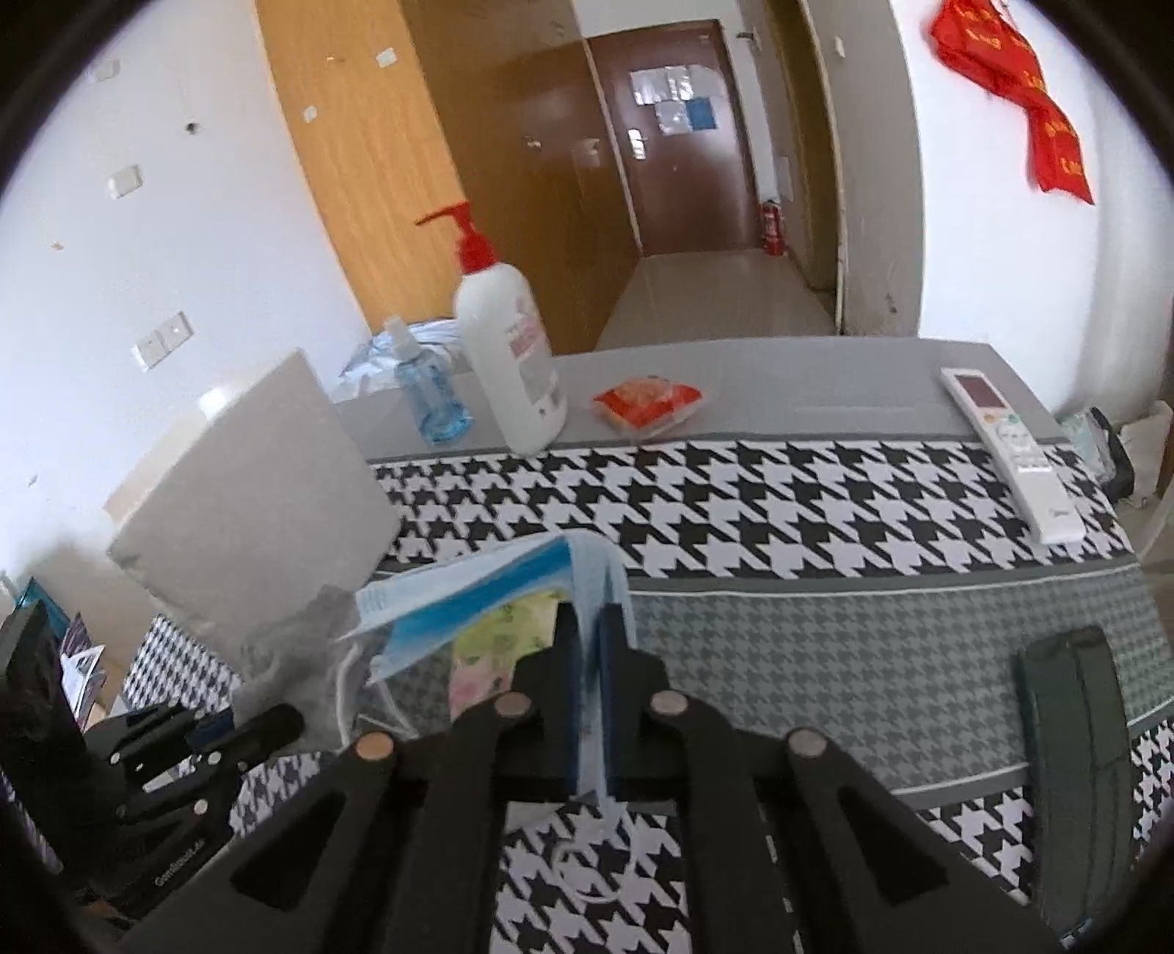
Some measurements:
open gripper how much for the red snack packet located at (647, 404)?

Just about 6.3 cm.

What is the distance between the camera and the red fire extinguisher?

The depth is 276.3 cm.

